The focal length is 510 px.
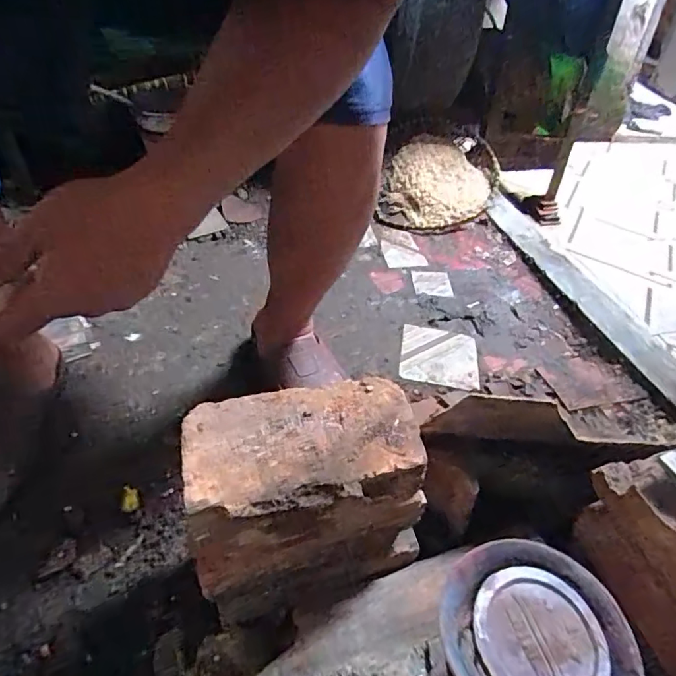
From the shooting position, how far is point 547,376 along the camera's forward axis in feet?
2.684

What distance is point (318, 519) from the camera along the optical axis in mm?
405

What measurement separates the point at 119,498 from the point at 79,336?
331 millimetres

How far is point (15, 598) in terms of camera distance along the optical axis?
0.527m

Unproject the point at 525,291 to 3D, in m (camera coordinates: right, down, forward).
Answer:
(0.382, -0.097, 0.993)

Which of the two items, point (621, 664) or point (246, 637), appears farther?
point (246, 637)

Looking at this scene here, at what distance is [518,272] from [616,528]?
26.25 inches

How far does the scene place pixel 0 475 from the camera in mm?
587

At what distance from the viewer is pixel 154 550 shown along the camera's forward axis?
1.886ft

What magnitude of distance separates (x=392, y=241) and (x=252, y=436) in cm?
76.1

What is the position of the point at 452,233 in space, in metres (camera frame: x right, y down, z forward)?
(0.270, -0.247, 1.156)

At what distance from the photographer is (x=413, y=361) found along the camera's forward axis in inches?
32.35

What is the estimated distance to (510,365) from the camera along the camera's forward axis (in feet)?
2.761

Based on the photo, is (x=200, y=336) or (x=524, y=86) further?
(x=524, y=86)

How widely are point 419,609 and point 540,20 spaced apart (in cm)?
133.3

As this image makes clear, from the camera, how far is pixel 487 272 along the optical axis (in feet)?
3.457

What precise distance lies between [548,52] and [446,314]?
858 mm

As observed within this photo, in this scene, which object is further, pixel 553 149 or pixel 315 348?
pixel 553 149

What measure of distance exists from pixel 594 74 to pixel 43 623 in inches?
60.71

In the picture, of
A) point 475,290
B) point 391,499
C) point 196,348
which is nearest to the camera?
point 391,499

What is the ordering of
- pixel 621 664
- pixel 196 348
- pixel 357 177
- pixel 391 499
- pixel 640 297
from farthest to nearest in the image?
pixel 640 297
pixel 196 348
pixel 357 177
pixel 391 499
pixel 621 664

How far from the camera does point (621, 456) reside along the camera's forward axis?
1.622ft

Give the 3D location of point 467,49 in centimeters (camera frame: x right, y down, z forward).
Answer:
(32.8, -72.5, 120.3)
